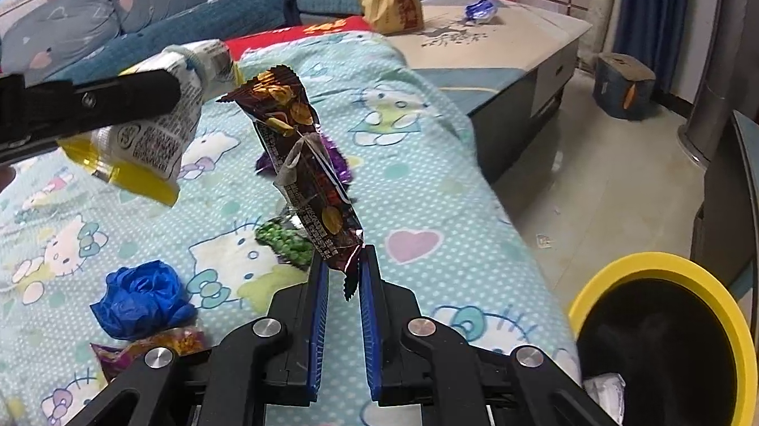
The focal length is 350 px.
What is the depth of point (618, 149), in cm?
110.7
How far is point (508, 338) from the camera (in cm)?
16.8
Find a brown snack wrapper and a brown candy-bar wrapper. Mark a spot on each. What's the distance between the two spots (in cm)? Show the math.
Brown snack wrapper: at (390, 1), depth ≈ 94.6 cm
Brown candy-bar wrapper: at (274, 98), depth ≈ 11.0 cm
Difference across the image ≈ 53.8 cm
Depth difference = 94.6 - 11.0 = 83.6 cm
Straight-line distance = sqrt(difference across the image^2 + depth difference^2) = sqrt(53.8^2 + 83.6^2) = 99.4 cm
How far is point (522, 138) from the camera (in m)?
1.08
